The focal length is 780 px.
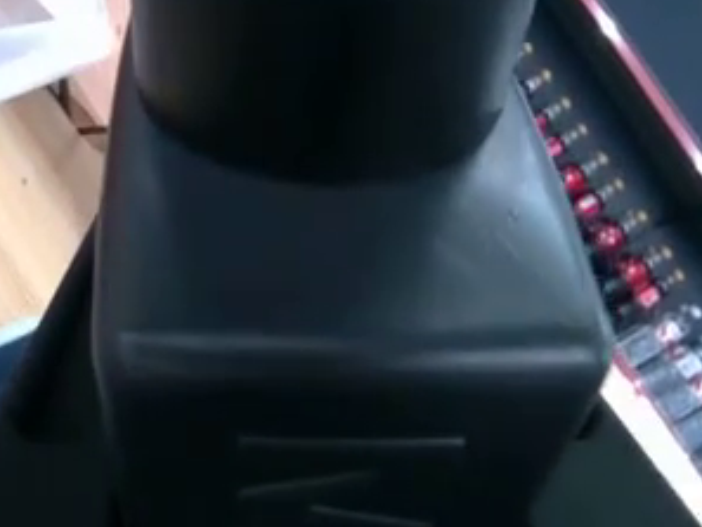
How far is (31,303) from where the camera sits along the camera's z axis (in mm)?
267

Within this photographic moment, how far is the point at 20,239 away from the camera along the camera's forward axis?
0.932ft

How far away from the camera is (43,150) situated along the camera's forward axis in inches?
13.79

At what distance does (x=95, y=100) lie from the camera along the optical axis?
1.505 feet
